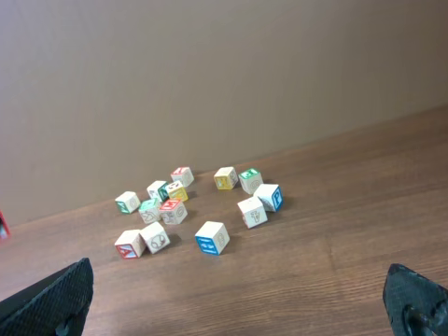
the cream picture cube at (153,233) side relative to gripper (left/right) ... left
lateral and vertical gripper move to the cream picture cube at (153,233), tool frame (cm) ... left by 12.5 / down by 19.8
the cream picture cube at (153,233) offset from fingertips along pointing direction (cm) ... 28.5
